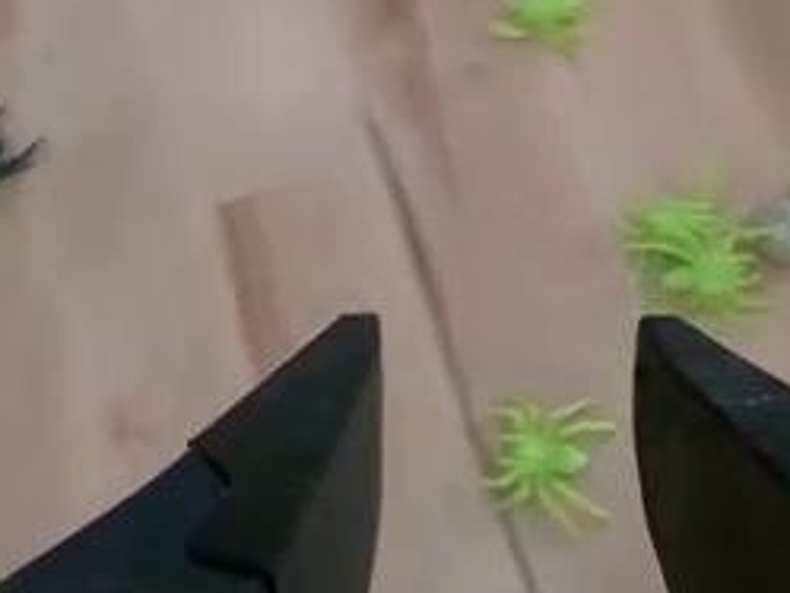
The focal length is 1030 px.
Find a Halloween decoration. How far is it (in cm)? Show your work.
Pixel: (540, 451)
Opposite edges: (546, 517), (553, 406)
Span in the image = √((553 - 546)² + (517 - 406)²) = 111 px
True span ≈ 2.3 cm
Depth = focal length · true span / span in the image = 1030 · 2.3 / 111 = 21.3 cm
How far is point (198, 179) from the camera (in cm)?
26.6
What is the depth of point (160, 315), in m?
0.251
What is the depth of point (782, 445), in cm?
7.6
